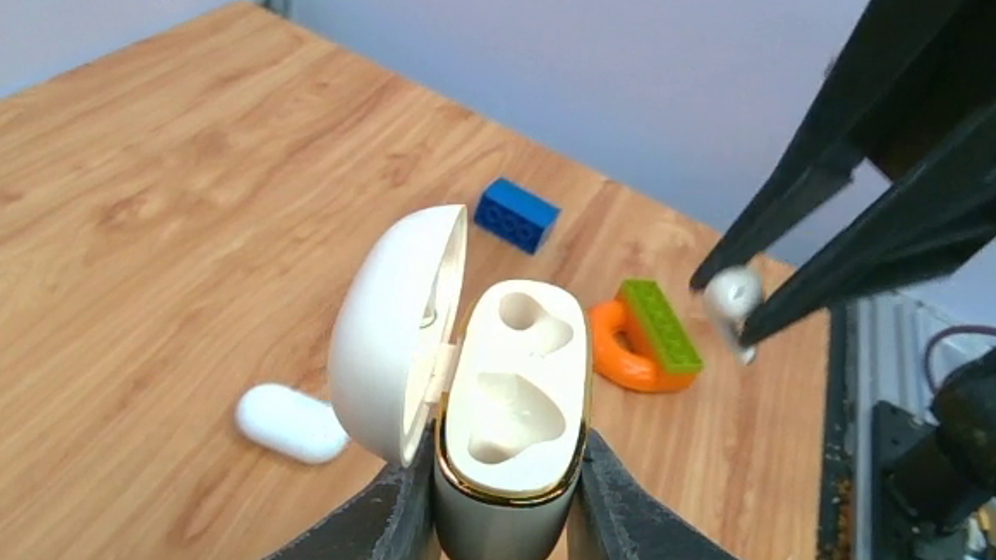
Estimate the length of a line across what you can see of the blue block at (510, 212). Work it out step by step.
Actual size: about 6.5 cm
Endpoints: (481, 196), (547, 233)
Size in the image = sqrt((547 - 481)^2 + (233 - 196)^2) = 76 px
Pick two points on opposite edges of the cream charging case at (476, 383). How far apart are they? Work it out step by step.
Actual size: about 4.7 cm
Endpoints: (369, 253), (571, 499)
Size in the image = sqrt((571 - 369)^2 + (499 - 253)^2) = 318 px
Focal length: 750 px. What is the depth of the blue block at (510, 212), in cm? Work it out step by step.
Distance from the camera = focal length * actual size / size in the image = 750 * 6.5 / 76 = 64.1 cm
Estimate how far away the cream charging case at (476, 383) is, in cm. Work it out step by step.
Distance from the camera = focal length * actual size / size in the image = 750 * 4.7 / 318 = 11.1 cm
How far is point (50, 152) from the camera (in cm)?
55.6
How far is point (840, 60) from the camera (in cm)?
19.2
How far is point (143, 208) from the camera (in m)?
0.545
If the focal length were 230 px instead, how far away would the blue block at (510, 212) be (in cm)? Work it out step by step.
Distance from the camera = focal length * actual size / size in the image = 230 * 6.5 / 76 = 19.7 cm
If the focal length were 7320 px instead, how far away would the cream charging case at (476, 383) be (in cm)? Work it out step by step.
Distance from the camera = focal length * actual size / size in the image = 7320 * 4.7 / 318 = 108.2 cm
